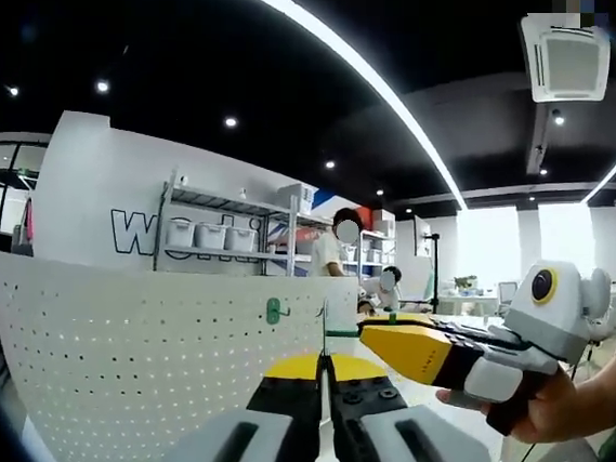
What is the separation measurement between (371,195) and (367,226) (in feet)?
2.315

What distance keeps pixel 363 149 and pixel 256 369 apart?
11.137ft

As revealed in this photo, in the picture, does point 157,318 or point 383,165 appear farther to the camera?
point 383,165

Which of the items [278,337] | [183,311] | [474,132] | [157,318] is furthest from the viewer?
[474,132]

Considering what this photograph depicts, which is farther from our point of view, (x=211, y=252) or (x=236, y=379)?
(x=211, y=252)

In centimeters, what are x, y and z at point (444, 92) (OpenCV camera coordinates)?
(142.4, -153.1, 180.4)

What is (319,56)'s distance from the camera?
165.9 cm

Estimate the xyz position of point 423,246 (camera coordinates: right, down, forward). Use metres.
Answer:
(1.109, 0.133, 1.996)

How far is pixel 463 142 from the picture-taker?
102.33 inches

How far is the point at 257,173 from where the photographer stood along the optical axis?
322.9cm

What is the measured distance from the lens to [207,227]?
208.4 centimetres

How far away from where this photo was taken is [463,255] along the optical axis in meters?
4.435

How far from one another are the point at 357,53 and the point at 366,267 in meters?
3.826

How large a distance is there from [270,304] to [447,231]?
5.690m

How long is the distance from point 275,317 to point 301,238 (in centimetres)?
297.1

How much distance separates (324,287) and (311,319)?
0.070 m

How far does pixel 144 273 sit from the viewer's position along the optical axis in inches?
8.86

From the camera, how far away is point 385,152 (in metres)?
3.257

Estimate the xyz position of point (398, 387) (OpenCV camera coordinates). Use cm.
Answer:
(28.7, 50.0, 56.3)

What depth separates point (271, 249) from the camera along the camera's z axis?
2.884 metres

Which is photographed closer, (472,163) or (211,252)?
(211,252)

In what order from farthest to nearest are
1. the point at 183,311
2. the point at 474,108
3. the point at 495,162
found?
1. the point at 495,162
2. the point at 474,108
3. the point at 183,311

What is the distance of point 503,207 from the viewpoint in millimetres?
4032
